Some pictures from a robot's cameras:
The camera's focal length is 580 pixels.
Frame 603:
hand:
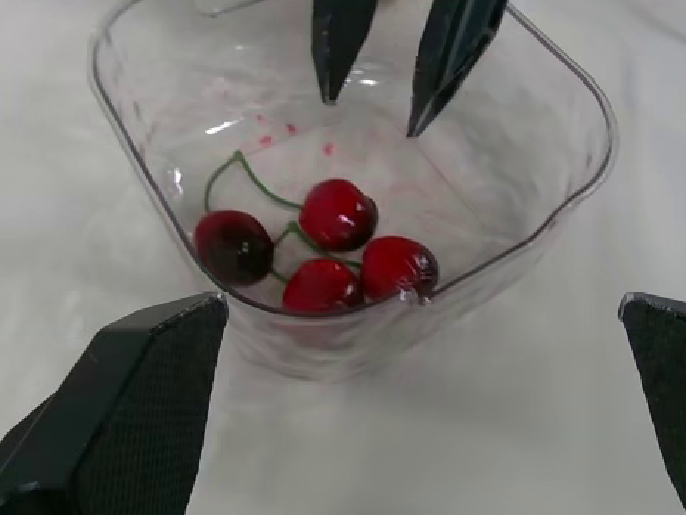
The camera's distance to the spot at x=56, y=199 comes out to 25cm.
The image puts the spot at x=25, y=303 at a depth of 23cm.
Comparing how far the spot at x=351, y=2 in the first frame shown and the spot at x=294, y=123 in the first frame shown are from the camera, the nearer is the spot at x=351, y=2 in the first frame shown.
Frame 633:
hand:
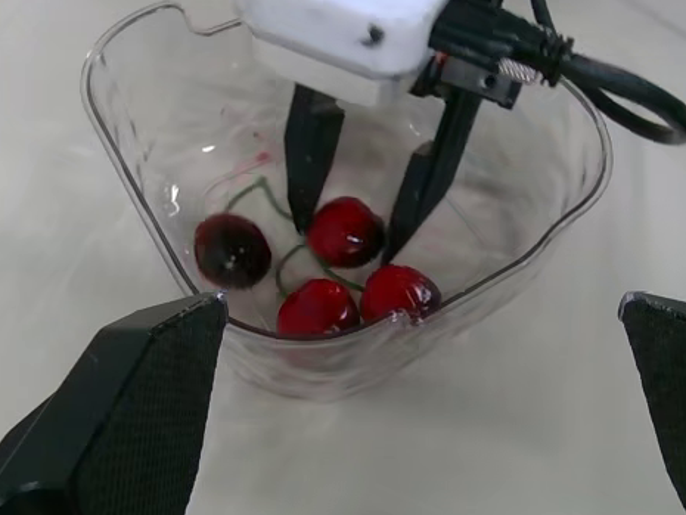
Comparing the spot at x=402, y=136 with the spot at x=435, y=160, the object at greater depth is the spot at x=402, y=136.
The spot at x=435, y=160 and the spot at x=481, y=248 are 6cm apart.
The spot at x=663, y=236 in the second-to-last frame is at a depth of 27cm.
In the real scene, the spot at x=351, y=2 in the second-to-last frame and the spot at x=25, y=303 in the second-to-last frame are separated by 17cm, point to point.
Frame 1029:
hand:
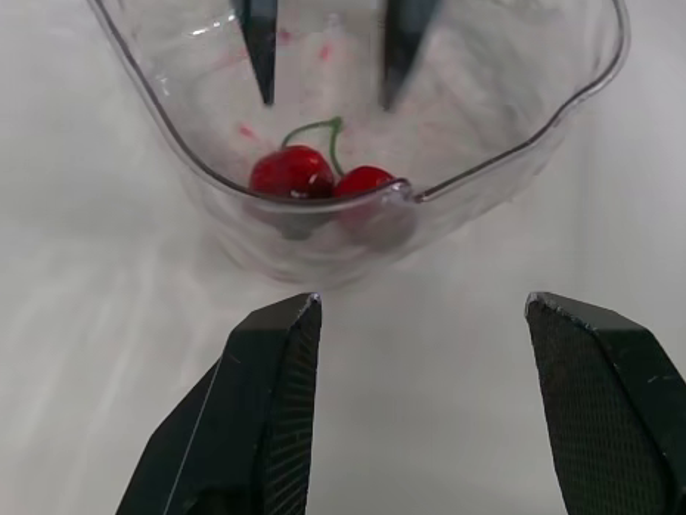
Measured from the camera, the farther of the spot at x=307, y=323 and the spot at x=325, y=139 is the spot at x=325, y=139.
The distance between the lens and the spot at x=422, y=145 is 25cm.
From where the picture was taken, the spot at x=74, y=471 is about 18cm away.
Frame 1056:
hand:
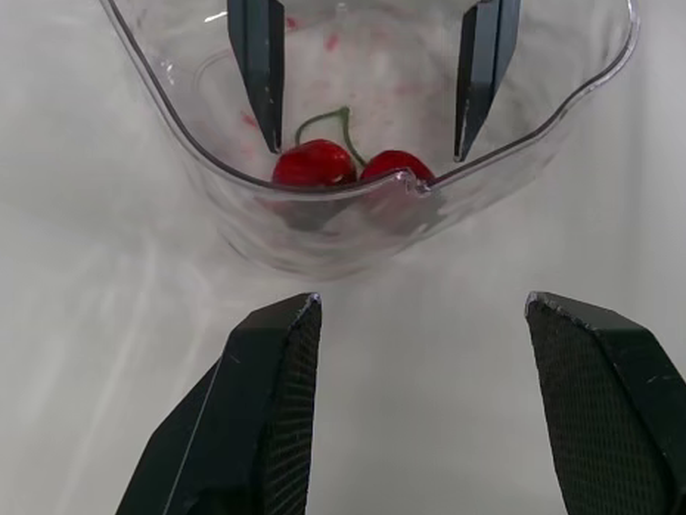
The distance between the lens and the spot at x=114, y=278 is 21cm.
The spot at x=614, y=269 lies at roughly 23cm from the camera.
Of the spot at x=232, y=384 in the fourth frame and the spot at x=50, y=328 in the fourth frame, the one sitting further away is the spot at x=50, y=328 in the fourth frame.
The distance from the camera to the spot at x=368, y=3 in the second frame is 12cm.
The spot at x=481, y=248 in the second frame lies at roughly 26cm from the camera.
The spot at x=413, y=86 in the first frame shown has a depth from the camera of 18cm.
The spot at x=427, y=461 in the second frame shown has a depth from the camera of 21cm.
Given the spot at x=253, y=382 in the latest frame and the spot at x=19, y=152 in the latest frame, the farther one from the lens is the spot at x=19, y=152 in the latest frame.
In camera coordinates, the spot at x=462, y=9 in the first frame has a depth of 16cm.
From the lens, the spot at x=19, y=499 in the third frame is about 18cm away.
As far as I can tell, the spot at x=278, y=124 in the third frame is 25cm from the camera.
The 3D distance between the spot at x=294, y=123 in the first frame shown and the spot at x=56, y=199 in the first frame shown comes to 11cm.
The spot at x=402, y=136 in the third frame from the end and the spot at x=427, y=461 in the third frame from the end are 16cm apart.
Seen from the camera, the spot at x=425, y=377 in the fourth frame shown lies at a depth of 20cm.
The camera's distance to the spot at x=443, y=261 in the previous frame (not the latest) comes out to 23cm.
